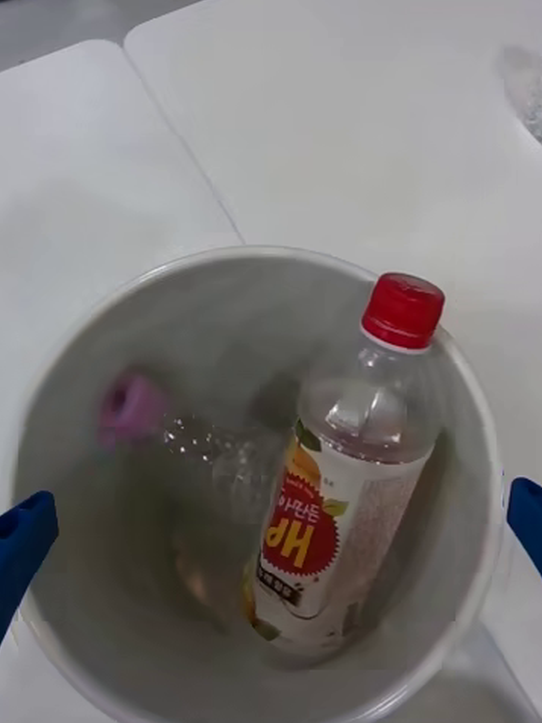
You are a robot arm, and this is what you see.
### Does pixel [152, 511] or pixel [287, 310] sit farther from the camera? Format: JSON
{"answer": "pixel [152, 511]"}

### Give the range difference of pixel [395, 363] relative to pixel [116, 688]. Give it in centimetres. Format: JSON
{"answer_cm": 4.1}

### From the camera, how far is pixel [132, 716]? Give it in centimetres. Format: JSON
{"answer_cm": 21.3}

